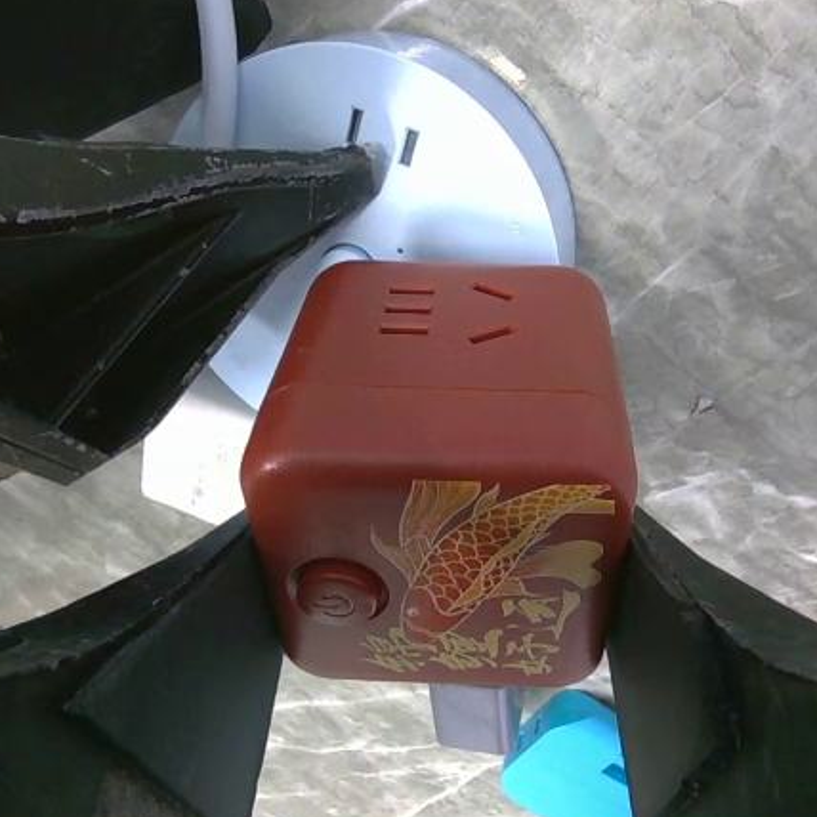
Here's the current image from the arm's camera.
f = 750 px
For the glossy red cube adapter at [439, 468], the width is 54 millimetres.
In camera coordinates, the glossy red cube adapter at [439, 468] has a depth of 102 millimetres.
